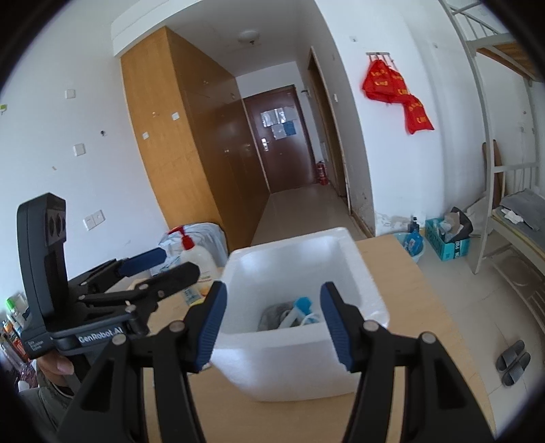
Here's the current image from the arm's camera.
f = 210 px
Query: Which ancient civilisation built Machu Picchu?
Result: The Inca civilisation built Machu Picchu in what is now Peru.
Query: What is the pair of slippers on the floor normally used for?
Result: Wearing on the feet
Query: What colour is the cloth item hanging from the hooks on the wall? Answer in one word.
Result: Red
Query: How far from the camera would you say the grey cloth near [272, 315] is, in centimeters? Roughly is fine. Spell it out.
Result: Thirty-two centimetres.
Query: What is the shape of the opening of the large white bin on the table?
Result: Roughly rectangular
